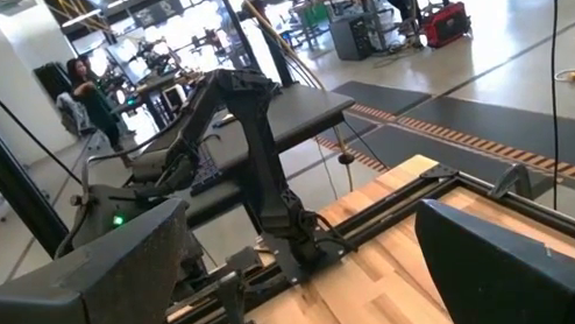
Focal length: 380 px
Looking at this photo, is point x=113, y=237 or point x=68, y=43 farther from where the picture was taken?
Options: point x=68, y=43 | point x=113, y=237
point x=68, y=43
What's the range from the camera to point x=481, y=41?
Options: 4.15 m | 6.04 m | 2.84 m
4.15 m
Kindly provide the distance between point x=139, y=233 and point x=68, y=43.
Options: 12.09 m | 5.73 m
5.73 m
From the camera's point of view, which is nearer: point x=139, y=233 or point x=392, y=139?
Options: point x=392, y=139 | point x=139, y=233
point x=139, y=233
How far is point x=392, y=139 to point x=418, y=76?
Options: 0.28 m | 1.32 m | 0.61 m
1.32 m
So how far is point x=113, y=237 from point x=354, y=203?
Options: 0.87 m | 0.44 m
0.87 m
